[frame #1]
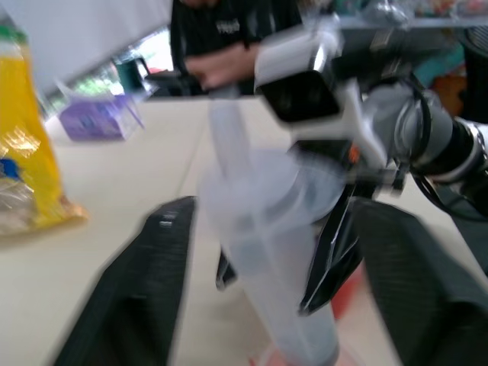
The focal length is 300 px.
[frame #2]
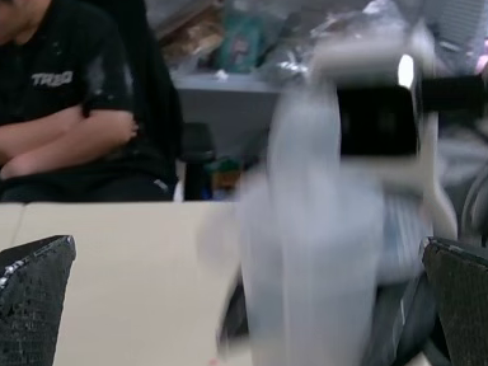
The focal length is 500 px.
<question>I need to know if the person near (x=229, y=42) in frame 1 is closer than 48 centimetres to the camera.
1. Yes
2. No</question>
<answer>2</answer>
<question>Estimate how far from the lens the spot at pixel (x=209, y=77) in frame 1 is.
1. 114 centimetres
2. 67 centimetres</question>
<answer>1</answer>
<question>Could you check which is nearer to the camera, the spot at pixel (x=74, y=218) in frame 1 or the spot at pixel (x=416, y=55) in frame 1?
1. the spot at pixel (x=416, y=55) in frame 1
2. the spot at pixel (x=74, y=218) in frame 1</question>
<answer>1</answer>
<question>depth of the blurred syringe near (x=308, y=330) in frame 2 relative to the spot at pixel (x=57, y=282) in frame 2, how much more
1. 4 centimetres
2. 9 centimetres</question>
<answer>1</answer>
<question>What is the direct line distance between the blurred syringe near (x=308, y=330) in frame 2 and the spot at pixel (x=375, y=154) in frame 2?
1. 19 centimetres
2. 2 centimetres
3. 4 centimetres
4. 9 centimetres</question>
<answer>4</answer>
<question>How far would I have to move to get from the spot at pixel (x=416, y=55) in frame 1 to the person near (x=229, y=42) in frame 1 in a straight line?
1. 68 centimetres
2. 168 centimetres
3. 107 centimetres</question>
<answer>3</answer>
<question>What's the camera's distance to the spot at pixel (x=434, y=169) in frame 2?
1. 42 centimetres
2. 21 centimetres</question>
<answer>2</answer>
